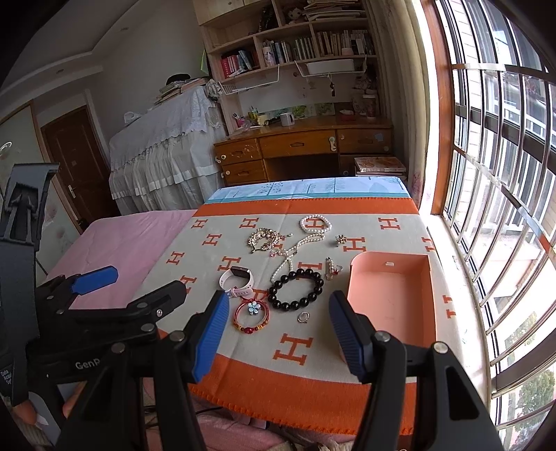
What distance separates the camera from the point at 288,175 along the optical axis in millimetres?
1587

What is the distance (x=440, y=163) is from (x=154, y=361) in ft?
3.767

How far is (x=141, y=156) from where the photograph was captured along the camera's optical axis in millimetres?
1545

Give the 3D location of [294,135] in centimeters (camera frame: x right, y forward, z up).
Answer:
(9.8, 118.4, 63.1)

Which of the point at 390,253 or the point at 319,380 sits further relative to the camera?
the point at 390,253

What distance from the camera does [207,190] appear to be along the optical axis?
152.7cm

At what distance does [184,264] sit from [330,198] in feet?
1.368

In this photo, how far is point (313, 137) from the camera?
1160 mm

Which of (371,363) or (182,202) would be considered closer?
(371,363)

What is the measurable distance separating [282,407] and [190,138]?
1624 mm

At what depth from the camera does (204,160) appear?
1437 mm

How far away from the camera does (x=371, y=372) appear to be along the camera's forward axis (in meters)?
0.061

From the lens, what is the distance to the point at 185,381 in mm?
58

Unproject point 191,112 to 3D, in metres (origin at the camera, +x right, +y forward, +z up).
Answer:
(-0.655, 1.293, 0.947)

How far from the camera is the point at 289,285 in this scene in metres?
0.368

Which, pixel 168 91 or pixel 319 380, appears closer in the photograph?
pixel 319 380

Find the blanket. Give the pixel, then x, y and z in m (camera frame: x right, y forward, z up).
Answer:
(295, 382), at (0.023, 0.234, -0.189)

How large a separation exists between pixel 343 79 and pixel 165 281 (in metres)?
1.715
